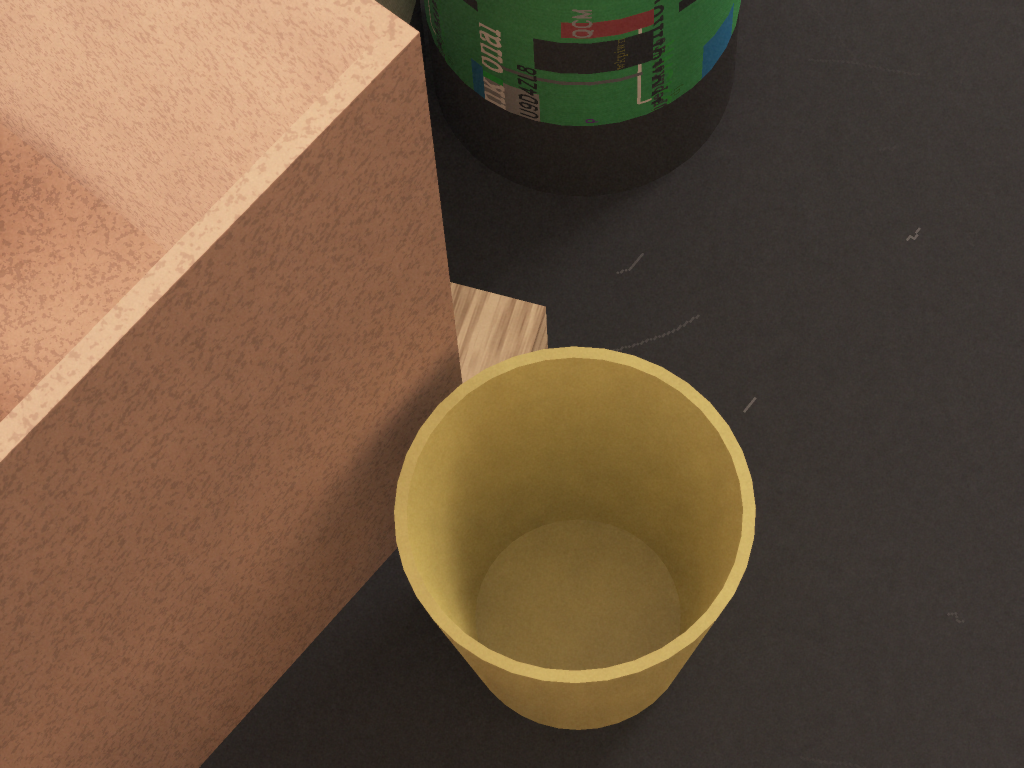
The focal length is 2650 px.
Q: How wide should I open the fingers to get around the cup? Roughly is fine.
A: Close to 9 cm.
